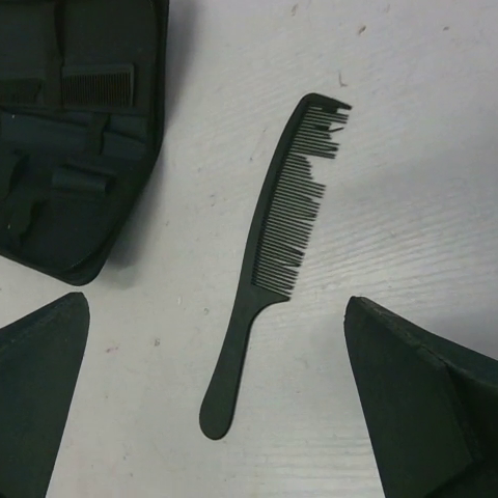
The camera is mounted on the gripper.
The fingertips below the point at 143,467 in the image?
no
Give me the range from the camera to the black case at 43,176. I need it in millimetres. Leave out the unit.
344
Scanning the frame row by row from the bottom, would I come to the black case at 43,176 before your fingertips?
no
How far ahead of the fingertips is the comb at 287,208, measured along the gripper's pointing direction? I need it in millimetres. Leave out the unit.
97
